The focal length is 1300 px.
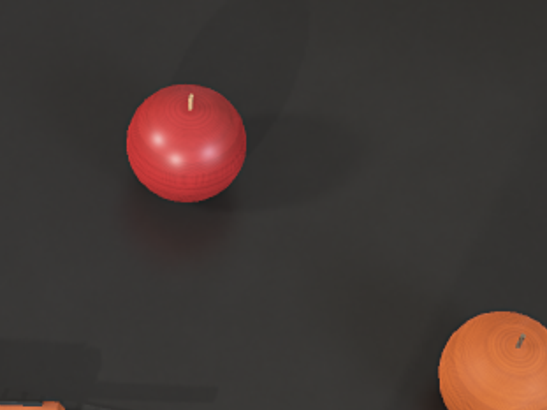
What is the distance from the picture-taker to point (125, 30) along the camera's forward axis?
803 mm

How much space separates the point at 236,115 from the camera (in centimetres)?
70.9

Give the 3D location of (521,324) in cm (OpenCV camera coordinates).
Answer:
(12.3, 5.9, 64.0)

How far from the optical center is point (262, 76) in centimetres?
79.3

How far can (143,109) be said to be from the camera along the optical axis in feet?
2.305

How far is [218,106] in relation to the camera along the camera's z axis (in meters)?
0.701

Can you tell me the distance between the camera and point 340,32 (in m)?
0.822

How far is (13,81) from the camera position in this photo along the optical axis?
2.524 ft

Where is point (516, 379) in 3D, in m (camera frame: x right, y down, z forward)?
(0.117, 0.084, 0.623)

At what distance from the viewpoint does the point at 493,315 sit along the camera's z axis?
647 millimetres

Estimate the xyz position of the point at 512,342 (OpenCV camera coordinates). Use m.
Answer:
(0.117, 0.067, 0.631)

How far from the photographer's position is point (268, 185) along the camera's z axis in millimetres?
745
